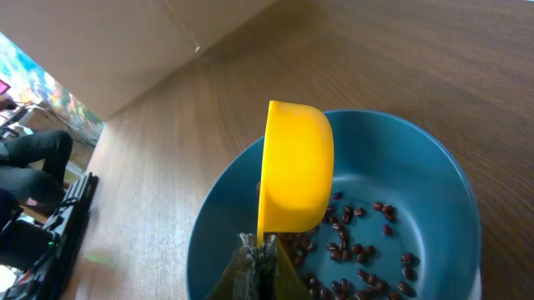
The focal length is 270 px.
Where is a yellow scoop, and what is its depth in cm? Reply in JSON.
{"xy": [297, 165], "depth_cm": 10.2}
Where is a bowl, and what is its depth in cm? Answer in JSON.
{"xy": [397, 170], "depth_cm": 18.8}
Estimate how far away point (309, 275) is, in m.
0.196
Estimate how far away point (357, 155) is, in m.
0.213
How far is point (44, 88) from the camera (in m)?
2.168
